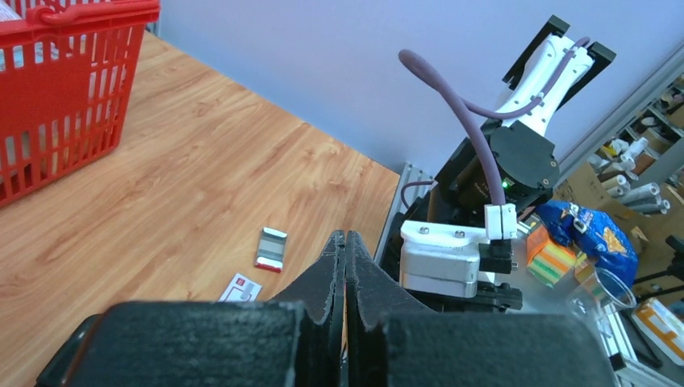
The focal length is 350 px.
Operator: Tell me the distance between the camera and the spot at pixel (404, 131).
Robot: approximately 84.0 centimetres
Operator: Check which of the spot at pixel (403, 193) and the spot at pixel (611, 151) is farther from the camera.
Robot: the spot at pixel (611, 151)
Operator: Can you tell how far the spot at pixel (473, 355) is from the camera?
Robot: approximately 3.1 centimetres
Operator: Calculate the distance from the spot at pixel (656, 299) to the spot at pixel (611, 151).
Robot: approximately 166.2 centimetres
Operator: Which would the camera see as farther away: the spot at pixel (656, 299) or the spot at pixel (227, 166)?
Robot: the spot at pixel (656, 299)
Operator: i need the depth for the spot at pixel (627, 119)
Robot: approximately 66.0 centimetres
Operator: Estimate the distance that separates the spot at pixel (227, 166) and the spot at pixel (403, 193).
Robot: approximately 36.4 centimetres
